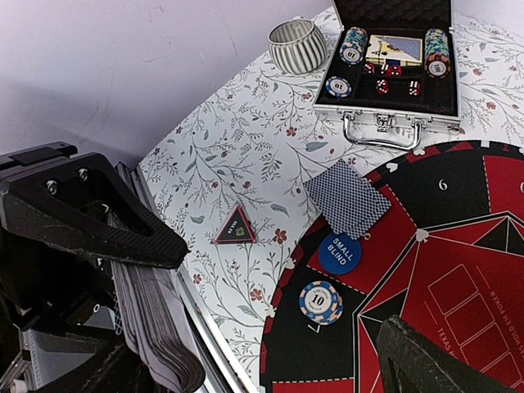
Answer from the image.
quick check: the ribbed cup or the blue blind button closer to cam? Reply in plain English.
The blue blind button sits closer.
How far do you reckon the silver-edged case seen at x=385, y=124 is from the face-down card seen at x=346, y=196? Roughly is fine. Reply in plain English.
They're about 11 cm apart.
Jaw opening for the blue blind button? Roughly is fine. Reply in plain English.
5 cm, roughly.
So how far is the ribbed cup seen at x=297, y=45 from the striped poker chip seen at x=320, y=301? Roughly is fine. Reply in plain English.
Just about 37 cm.
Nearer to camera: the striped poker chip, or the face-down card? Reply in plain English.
The closer one is the striped poker chip.
